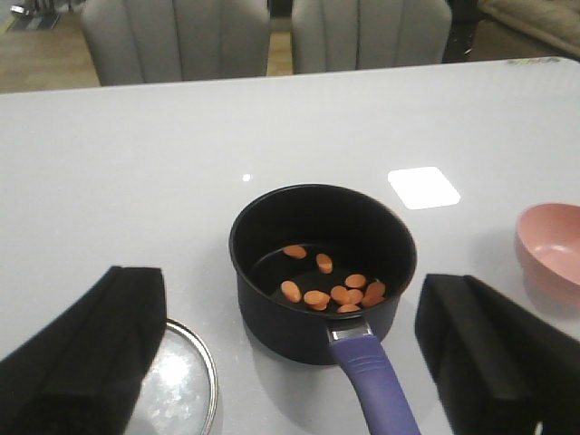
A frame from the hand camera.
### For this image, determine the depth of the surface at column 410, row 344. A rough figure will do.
0.42 meters

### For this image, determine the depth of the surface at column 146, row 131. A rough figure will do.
0.71 meters

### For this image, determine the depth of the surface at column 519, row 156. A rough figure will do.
0.70 meters

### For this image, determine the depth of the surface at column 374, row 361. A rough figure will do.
0.31 meters

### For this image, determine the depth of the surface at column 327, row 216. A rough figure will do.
0.48 meters

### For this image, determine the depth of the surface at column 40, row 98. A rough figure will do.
0.78 meters

